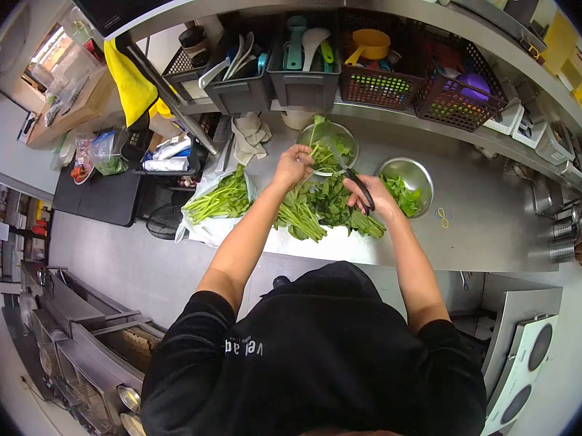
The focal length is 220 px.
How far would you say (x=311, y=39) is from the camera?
39.7 centimetres

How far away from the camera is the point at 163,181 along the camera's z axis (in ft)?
3.398

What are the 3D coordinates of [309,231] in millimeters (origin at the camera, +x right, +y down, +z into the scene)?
(55, 38, 645)

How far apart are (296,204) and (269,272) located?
2.897 ft

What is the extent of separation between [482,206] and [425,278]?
2.168ft

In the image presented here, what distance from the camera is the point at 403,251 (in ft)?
1.277

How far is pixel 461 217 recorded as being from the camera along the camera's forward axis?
0.708 m

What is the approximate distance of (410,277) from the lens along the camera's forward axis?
0.372 m

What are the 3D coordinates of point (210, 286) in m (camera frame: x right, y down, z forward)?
(-0.126, 0.106, 0.322)

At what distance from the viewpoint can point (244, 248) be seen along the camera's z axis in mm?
388

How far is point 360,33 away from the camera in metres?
0.361

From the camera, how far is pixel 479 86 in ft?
0.902

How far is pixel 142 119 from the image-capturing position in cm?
46.2

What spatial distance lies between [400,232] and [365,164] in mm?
380

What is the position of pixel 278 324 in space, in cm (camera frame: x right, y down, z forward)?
(-1.5, 13.5, 26.1)

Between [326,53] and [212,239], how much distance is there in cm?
57.1

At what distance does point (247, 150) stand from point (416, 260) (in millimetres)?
591

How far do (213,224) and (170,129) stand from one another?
577 mm
